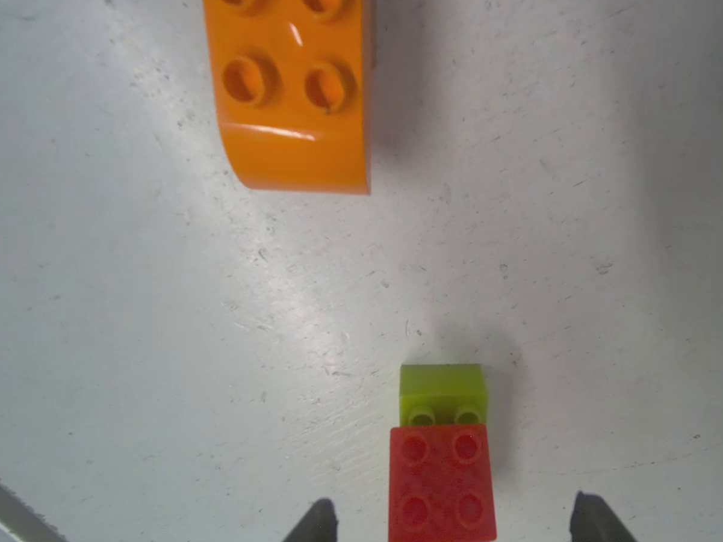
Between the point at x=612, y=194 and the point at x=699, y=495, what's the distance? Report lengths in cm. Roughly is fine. About 15 centimeters.
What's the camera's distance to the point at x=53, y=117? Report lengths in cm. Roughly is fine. About 13 centimeters.
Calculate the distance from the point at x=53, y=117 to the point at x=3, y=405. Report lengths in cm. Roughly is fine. About 10 centimeters.
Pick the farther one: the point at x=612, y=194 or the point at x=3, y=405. The point at x=3, y=405.
